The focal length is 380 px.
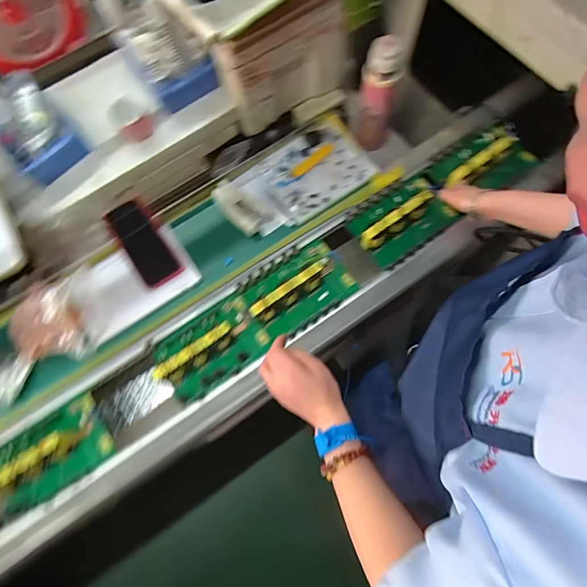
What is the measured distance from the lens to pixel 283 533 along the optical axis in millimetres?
1372

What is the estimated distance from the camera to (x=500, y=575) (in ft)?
0.543

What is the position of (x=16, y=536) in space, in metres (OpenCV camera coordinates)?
(-0.409, 0.358, 0.563)

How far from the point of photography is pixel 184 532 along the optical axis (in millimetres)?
1281

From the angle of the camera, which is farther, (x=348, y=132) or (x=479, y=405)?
(x=348, y=132)

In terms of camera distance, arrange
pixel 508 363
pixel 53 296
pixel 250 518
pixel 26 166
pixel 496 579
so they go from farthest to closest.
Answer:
pixel 250 518
pixel 26 166
pixel 53 296
pixel 508 363
pixel 496 579

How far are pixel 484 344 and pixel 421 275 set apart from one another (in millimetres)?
384

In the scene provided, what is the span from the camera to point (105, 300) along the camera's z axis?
0.662 meters

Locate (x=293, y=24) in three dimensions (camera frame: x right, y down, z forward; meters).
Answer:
(0.000, -0.466, 0.661)

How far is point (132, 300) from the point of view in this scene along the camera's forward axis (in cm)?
65.9

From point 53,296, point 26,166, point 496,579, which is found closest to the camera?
point 496,579

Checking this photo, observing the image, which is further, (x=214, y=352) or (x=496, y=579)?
(x=214, y=352)

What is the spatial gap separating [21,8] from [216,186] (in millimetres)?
487

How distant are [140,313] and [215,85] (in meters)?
0.471

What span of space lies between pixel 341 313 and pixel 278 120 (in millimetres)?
485

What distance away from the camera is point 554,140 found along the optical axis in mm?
744

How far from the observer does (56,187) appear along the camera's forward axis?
709mm

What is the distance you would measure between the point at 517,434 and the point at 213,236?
1.957 ft

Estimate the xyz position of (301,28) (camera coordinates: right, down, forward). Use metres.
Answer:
(0.014, -0.471, 0.677)

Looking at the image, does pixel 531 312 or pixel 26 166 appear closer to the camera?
pixel 531 312

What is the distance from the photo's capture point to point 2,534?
0.568 metres

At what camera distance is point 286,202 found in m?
0.714

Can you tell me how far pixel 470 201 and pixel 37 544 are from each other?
0.821 m
